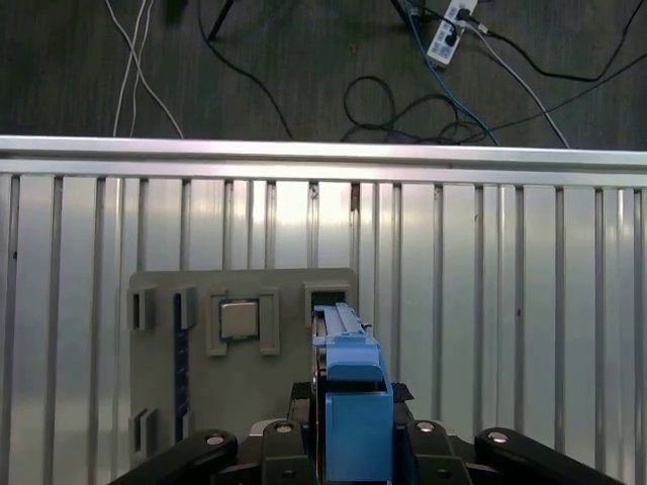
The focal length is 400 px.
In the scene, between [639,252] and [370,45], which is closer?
[639,252]

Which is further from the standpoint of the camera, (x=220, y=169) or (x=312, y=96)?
(x=312, y=96)

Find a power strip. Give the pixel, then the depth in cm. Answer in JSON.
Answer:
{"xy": [446, 35], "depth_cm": 122.4}

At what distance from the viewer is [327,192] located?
38.2cm

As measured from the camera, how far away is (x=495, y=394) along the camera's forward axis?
0.380 meters

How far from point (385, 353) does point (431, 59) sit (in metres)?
1.132

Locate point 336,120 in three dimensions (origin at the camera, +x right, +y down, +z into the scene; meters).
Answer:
(0.047, -0.389, 1.236)

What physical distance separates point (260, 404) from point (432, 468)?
297 millimetres

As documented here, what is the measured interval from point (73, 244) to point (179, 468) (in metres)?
0.346

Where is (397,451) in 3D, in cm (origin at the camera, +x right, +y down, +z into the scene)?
(2.3, 6.2, 12.1)

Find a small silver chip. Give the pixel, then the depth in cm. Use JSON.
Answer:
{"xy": [240, 318], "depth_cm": 35.7}

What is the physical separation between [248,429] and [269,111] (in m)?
1.051

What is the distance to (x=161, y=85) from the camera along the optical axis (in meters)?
1.229

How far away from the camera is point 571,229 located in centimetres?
38.8

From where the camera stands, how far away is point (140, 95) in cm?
122.7

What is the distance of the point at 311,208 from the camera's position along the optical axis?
0.384 meters

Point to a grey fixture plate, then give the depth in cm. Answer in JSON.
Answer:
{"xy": [244, 384], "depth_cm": 36.4}

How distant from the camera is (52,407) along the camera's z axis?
369mm

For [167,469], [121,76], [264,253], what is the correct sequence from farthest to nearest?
[121,76], [264,253], [167,469]

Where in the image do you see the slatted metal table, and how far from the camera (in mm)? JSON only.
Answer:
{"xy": [504, 302], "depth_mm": 384}

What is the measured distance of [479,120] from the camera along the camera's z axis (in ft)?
4.101
